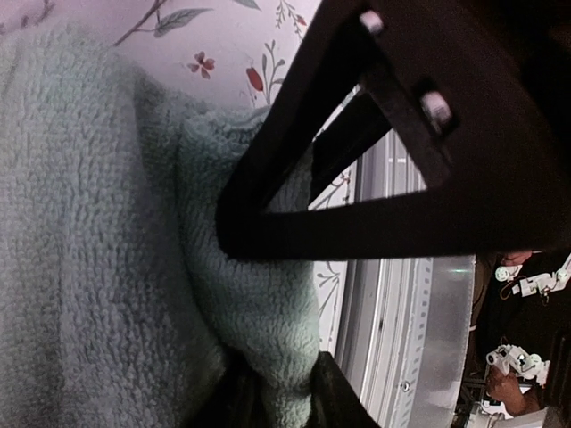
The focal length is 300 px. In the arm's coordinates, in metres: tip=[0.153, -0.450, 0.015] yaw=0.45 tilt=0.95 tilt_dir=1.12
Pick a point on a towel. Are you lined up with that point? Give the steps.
Towel: at (126, 307)
Where the gripper would land, going straight down: (264, 356)
Gap right in the picture ≈ -0.048 m
Gap up in the picture ≈ 0.025 m
Picture right, in the arm's axes = (cos(yaw), sin(yaw)) = (cos(0.45), sin(0.45)) = (0.900, 0.435)
Picture up, in the arm's axes = (-sin(yaw), cos(yaw)) = (-0.435, 0.900)
Move = gap right · picture right + gap up · picture up = -0.048 · (0.900, 0.435) + 0.025 · (-0.435, 0.900) = (-0.054, 0.002) m
Goal = tip + move = (0.153, -0.450) + (-0.054, 0.002) = (0.099, -0.448) m
Length of the move = √((-0.054)² + 0.002²) = 0.054 m
Lined up (within 0.02 m)? 0.054 ≥ 0.02, so no
